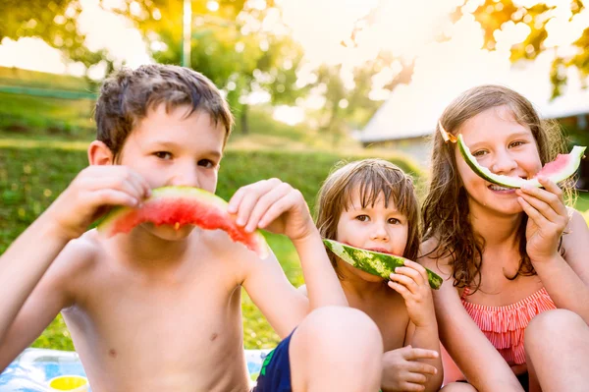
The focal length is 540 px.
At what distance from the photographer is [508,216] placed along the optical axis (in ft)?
10.1

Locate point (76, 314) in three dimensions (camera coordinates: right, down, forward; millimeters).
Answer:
(-964, 524, 2367)

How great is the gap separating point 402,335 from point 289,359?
1.24 m

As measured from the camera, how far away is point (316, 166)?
554 inches

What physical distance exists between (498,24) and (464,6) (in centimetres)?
46

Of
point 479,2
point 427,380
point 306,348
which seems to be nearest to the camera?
point 306,348

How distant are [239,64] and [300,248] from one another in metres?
16.8

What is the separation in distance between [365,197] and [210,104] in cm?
103

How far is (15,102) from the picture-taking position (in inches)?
487

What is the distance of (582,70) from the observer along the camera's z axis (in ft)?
22.3

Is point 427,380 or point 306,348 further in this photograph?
point 427,380

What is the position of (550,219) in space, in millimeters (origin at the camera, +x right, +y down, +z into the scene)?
(1264, 116, 2652)

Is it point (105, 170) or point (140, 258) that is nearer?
point (105, 170)

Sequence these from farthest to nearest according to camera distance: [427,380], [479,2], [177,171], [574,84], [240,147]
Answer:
[574,84] → [240,147] → [479,2] → [427,380] → [177,171]

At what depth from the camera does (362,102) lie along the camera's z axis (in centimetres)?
4469

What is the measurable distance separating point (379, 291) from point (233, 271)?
1001mm

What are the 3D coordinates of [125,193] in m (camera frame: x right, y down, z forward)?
(-0.57, -0.01, 1.79)

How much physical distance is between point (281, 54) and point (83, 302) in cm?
2665

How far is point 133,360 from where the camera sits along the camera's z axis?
236 cm

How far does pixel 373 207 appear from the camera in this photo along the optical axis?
2.90m

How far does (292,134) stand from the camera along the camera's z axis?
33.5m

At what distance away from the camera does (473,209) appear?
322 cm

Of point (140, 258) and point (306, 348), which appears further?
point (140, 258)
